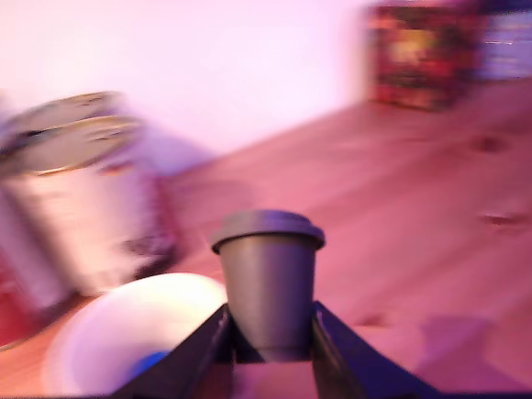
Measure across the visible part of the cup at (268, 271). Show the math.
Physical size ≈ 3.9 cm
Edge pixels: (268, 210), (268, 360)
Apparent size = 360 − 210 = 150 px
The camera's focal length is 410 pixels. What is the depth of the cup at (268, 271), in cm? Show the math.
Distance = focal length × physical size ÷ apparent size = 410 × 3.9 ÷ 150 = 10.7 cm
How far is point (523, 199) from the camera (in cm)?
35.0
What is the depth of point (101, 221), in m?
0.305
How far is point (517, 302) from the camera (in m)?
0.265
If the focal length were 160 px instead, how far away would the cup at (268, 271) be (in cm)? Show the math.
Distance = focal length × physical size ÷ apparent size = 160 × 3.9 ÷ 150 = 4.2 cm
